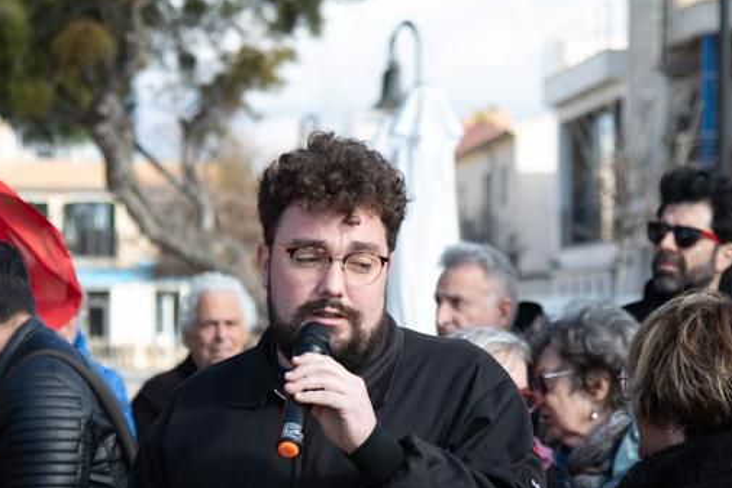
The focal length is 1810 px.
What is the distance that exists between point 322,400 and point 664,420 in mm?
964

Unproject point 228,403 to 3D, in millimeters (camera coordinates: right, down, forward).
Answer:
(-272, 315, 3557)

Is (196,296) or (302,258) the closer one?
(302,258)

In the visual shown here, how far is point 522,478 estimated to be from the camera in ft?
11.4

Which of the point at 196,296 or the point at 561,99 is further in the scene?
the point at 561,99

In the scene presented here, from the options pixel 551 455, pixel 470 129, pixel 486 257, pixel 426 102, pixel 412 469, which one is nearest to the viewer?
pixel 412 469

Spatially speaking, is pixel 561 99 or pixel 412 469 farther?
pixel 561 99

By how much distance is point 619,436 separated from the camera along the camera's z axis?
525 cm

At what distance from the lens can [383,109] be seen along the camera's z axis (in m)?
16.6

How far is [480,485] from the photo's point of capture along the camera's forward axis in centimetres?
336

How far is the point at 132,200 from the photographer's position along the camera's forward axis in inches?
1029

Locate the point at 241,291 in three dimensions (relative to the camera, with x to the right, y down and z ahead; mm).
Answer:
(-540, 207, 7816)

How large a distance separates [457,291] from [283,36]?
20.6 meters

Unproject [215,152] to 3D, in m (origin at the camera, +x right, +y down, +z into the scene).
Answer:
(-2.46, -1.49, 29.46)

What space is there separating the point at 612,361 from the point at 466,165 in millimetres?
66408

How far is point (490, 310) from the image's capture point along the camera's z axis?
652 centimetres

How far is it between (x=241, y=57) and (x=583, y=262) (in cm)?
2529

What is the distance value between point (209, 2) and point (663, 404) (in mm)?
22944

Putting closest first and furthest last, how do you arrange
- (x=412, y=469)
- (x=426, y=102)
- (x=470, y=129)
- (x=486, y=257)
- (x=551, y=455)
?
(x=412, y=469) → (x=551, y=455) → (x=486, y=257) → (x=426, y=102) → (x=470, y=129)

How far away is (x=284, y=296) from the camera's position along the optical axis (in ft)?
11.5

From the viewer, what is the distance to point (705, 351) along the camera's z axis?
376cm

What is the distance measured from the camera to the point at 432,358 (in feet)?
11.8

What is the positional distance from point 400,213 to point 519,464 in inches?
21.5
